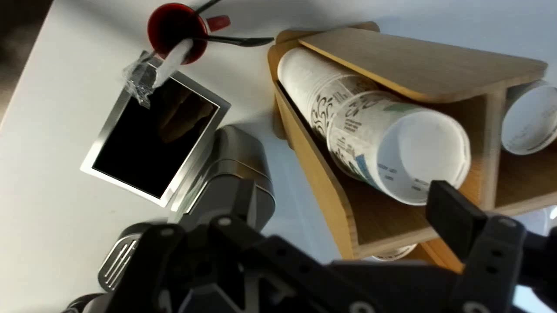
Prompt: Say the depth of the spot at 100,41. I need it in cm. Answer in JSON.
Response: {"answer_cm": 57.7}

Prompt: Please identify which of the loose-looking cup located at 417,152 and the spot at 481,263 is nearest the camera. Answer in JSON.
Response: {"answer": "spot at 481,263"}

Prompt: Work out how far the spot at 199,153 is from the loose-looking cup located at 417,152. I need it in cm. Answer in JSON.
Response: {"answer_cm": 55.3}

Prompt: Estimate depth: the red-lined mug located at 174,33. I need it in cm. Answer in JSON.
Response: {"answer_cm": 51.2}

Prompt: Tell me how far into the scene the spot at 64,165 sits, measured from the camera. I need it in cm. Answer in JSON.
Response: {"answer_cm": 66.5}

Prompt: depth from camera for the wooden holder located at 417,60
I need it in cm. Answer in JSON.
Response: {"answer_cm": 29.1}

